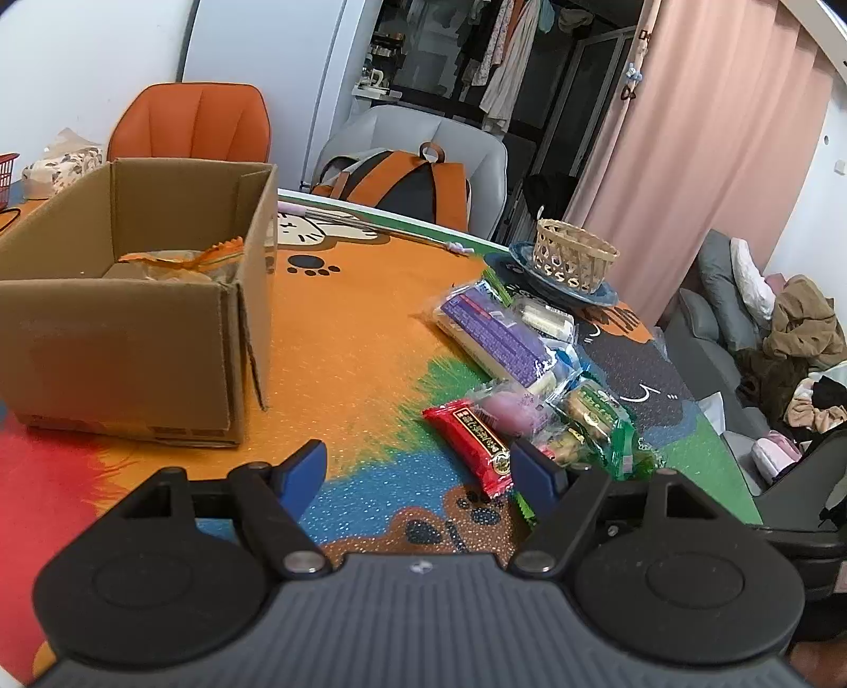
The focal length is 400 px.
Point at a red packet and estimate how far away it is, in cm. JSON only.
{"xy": [474, 437], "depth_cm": 21.4}
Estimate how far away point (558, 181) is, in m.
1.638
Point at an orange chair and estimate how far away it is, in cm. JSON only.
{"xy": [193, 127], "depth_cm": 81.5}
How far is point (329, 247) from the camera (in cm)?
40.7
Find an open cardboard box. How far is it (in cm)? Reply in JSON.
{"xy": [131, 296], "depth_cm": 11.4}
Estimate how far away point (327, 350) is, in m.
0.271
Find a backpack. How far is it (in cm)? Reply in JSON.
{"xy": [407, 180], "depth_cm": 77.9}
